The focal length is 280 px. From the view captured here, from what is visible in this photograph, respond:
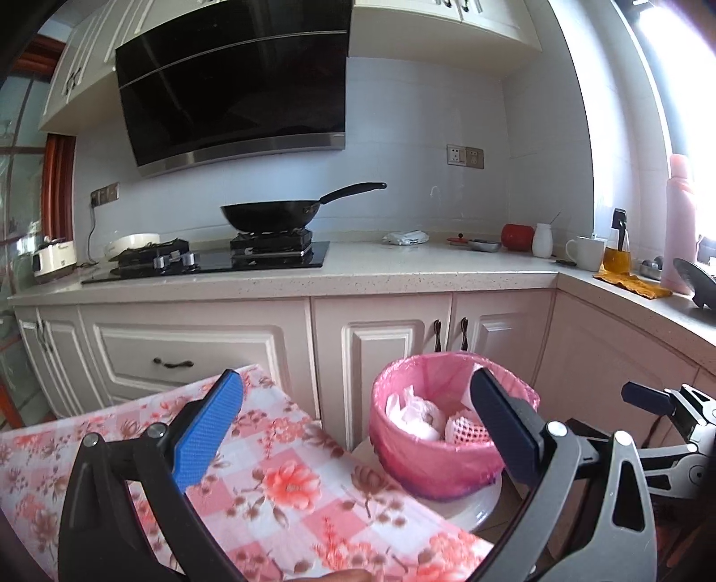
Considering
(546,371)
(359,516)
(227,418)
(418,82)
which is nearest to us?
(227,418)

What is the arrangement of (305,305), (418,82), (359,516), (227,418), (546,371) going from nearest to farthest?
(227,418), (359,516), (305,305), (546,371), (418,82)

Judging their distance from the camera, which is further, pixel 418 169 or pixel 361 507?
pixel 418 169

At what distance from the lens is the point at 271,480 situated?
0.285 metres

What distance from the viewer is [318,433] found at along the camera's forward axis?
379mm

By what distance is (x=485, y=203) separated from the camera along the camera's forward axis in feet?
3.449

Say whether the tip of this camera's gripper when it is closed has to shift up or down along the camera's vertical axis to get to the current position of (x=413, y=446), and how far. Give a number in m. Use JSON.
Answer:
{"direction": "down", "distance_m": 0.140}

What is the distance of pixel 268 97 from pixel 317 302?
29.05 inches

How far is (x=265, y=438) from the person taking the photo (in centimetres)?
36.0

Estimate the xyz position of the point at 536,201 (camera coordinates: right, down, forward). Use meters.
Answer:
(0.695, -0.361, 0.862)

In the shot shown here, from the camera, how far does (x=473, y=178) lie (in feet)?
3.341

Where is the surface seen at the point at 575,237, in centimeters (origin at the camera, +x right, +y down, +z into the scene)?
(70.5, -18.5, 67.2)

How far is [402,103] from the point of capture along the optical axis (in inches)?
36.05

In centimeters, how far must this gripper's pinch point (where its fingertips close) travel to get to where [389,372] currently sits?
31.4

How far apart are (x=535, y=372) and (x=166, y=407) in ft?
2.908

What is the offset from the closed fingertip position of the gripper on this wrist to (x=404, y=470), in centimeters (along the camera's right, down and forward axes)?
(6.2, 19.1, 16.9)

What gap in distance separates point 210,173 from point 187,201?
6.23 inches

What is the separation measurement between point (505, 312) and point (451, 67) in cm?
108.8

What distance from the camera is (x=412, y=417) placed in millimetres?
364

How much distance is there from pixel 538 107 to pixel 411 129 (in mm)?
544

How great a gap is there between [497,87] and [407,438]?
4.608ft

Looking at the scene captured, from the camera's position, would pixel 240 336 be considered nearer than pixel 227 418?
No

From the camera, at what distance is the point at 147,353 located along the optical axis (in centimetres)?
55.1

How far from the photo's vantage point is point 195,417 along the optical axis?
0.253 feet

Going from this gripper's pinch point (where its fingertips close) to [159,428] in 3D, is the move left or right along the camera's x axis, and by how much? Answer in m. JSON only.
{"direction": "left", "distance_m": 0.066}

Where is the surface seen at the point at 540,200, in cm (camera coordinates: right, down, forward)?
(69.6, -35.6, 83.3)

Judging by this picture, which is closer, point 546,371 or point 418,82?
point 546,371
